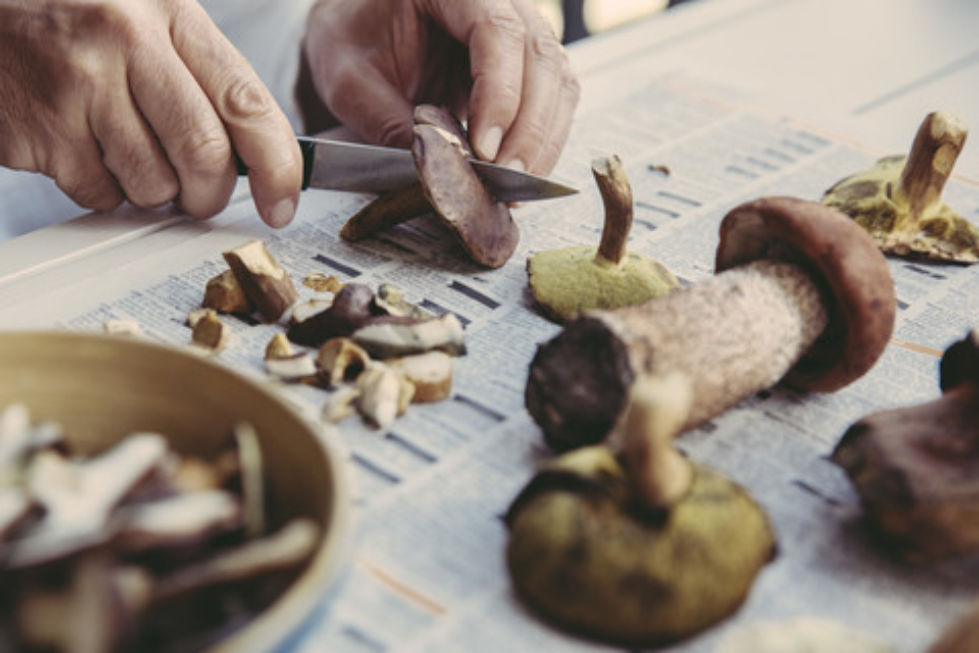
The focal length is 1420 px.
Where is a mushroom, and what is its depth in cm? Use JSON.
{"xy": [727, 325], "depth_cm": 47.3}
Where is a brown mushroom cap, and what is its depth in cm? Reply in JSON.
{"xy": [831, 272], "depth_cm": 47.6}
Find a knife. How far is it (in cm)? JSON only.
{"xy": [402, 170], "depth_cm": 61.2}
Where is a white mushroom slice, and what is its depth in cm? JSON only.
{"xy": [178, 519], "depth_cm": 36.8}
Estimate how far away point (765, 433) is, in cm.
49.5
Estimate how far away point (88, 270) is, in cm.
57.2
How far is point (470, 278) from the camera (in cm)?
58.3
